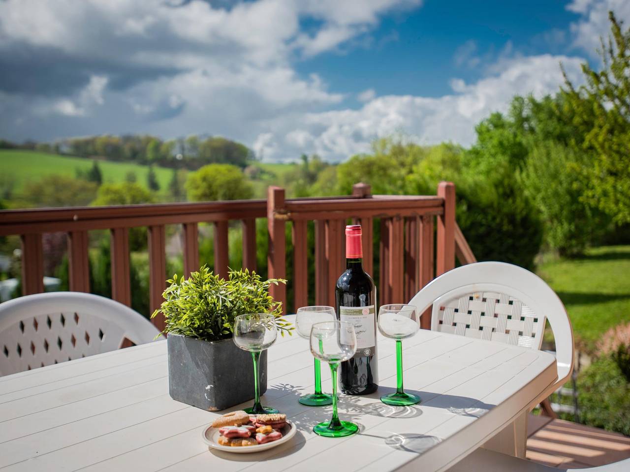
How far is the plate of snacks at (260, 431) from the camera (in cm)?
82.0
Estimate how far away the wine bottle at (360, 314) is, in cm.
99.4
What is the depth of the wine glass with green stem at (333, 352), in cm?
84.6
